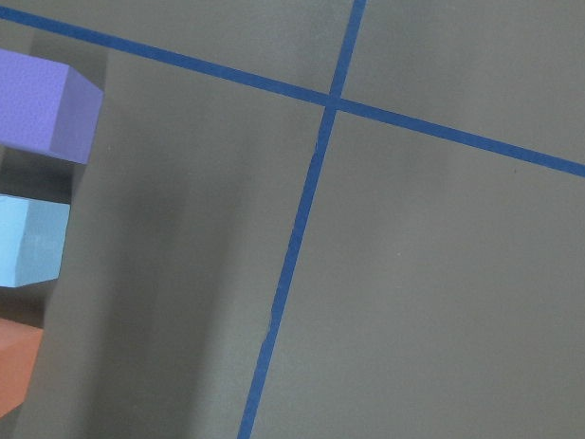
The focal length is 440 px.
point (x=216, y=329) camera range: 36.0 centimeters
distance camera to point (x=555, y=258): 37.2 centimeters
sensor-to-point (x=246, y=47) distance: 36.3 centimeters
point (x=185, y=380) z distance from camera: 35.8 centimeters
